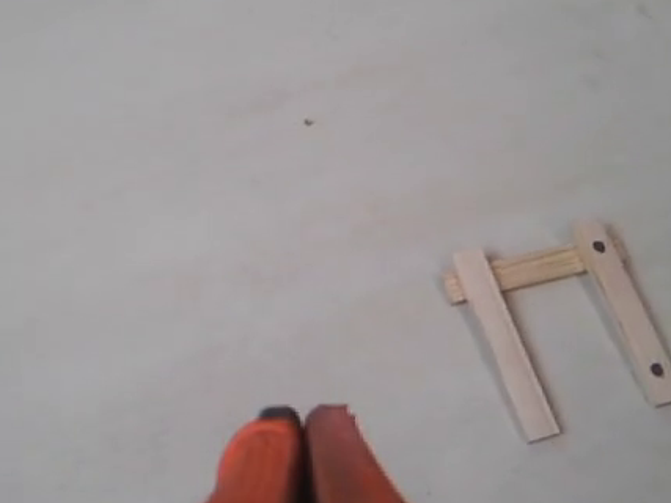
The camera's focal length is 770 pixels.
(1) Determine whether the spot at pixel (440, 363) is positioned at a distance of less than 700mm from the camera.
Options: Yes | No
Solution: Yes
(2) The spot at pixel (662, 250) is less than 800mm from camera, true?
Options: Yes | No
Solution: Yes
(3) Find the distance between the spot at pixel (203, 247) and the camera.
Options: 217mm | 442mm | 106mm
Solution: 442mm
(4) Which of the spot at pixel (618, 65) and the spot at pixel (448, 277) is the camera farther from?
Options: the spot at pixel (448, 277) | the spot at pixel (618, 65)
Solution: the spot at pixel (618, 65)
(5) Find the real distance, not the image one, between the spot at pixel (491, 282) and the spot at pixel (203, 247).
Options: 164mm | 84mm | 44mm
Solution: 164mm
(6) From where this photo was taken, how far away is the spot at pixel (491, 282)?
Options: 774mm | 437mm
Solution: 437mm
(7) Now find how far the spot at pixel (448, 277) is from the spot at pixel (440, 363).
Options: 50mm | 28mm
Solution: 50mm
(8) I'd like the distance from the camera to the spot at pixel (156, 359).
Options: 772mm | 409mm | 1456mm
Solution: 409mm
